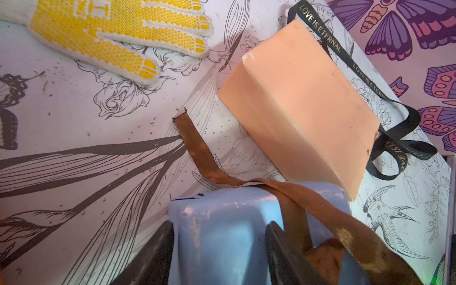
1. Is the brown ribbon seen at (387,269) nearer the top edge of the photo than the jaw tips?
No
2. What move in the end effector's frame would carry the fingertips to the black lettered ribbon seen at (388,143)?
Right by 30.7 cm, down by 4.8 cm, forward by 19.4 cm
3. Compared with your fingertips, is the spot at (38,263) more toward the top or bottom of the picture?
Bottom
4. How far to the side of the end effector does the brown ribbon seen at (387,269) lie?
Right by 8.1 cm
